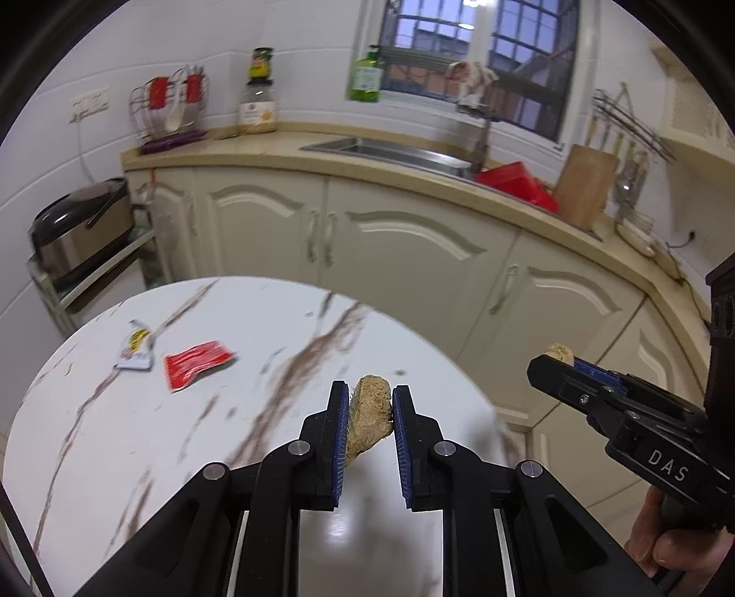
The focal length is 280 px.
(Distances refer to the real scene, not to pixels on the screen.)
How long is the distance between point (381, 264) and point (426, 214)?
17.1 centimetres

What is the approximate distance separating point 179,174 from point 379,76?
811 mm

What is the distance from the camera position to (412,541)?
170 millimetres

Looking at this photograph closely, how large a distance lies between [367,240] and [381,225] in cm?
5.5

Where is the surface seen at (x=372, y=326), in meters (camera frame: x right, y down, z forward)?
(0.004, 0.002, 0.336)

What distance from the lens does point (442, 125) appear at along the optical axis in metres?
0.918

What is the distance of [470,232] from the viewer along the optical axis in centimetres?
59.7

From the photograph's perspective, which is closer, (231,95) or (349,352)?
(349,352)

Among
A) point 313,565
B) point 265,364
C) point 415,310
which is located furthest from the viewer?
point 415,310

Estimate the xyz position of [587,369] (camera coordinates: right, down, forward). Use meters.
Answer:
(0.152, 0.031, 0.163)

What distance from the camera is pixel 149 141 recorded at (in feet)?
2.296

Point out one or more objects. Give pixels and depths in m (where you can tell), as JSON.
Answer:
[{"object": "red tub", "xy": [519, 184], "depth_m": 0.655}, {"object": "sink", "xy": [391, 152], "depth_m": 0.938}, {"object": "rice cooker", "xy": [83, 225]}, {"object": "green bottle", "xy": [366, 76], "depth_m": 0.845}, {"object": "round marble table", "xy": [138, 436], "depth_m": 0.188}, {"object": "red sachet", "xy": [196, 363], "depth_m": 0.246}]

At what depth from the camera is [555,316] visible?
65.9 centimetres

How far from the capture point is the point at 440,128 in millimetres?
929

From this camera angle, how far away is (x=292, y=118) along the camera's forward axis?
3.296ft

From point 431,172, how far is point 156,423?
676 mm

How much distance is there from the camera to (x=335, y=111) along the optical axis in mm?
967

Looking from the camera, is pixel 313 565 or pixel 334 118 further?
pixel 334 118
